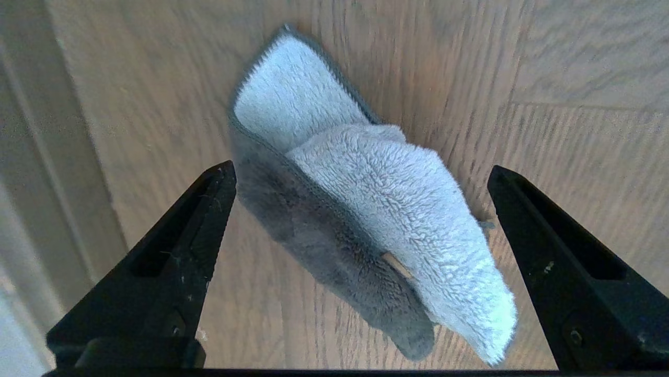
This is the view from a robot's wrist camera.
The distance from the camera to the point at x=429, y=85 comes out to sixteen centimetres.
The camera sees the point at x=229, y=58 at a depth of seventeen centimetres.
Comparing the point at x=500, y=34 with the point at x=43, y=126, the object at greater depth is the point at x=43, y=126.
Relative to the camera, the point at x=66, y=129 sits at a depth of nineteen centimetres.
